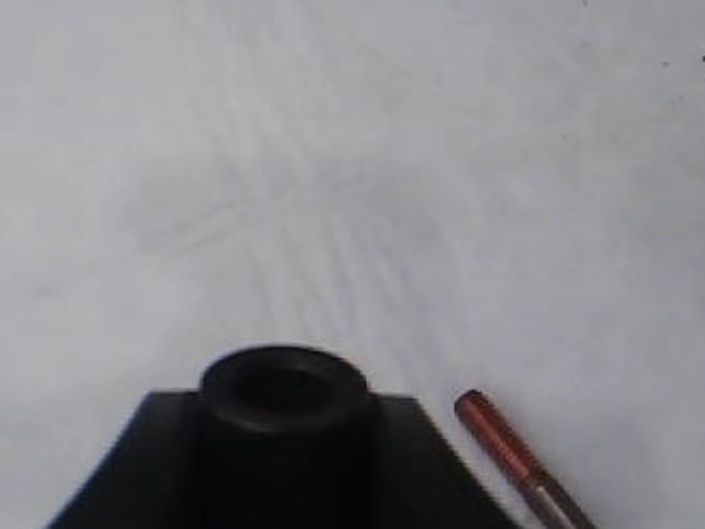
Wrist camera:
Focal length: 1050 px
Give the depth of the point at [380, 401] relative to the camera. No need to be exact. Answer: 12 cm
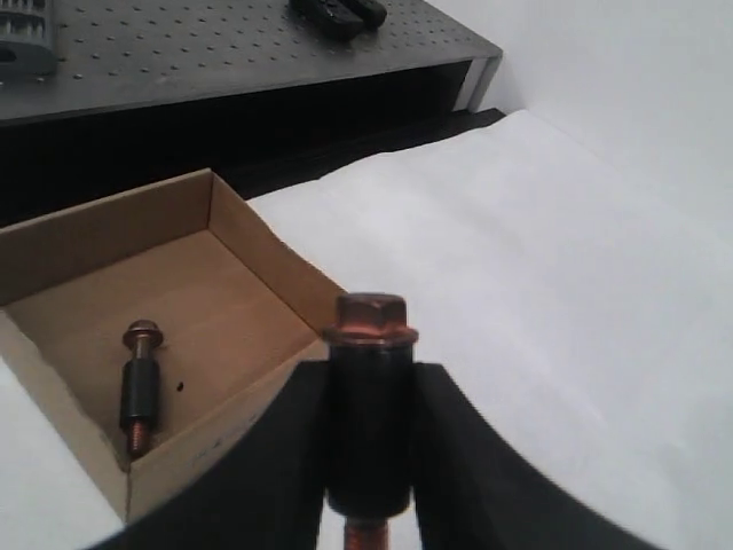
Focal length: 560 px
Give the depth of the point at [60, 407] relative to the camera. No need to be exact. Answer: 25 cm
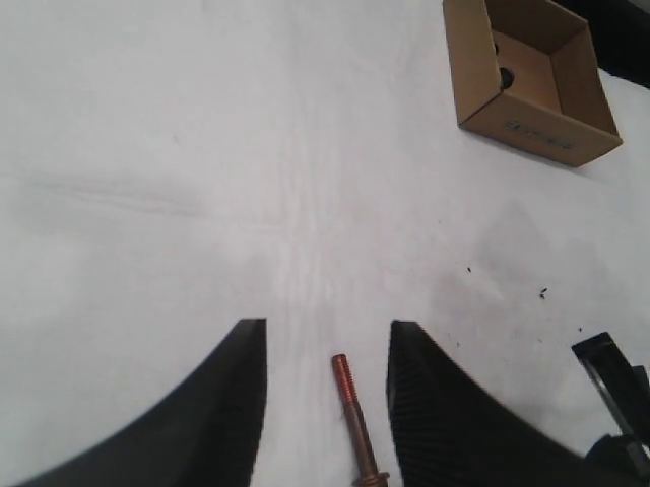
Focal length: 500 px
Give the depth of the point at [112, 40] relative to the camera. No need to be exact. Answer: 30 cm
